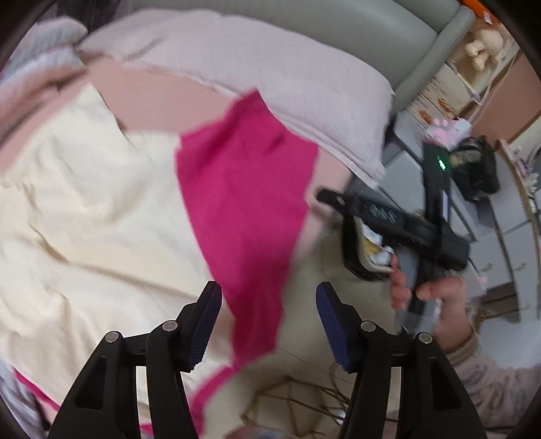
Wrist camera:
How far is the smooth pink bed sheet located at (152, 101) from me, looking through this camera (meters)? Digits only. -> 0.307
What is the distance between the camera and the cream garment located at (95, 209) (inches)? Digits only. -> 7.7
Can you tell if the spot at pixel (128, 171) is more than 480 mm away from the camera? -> no
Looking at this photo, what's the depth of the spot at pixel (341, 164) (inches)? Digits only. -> 13.9
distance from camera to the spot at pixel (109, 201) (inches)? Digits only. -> 8.1
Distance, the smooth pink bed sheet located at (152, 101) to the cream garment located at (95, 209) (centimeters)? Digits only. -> 25.2
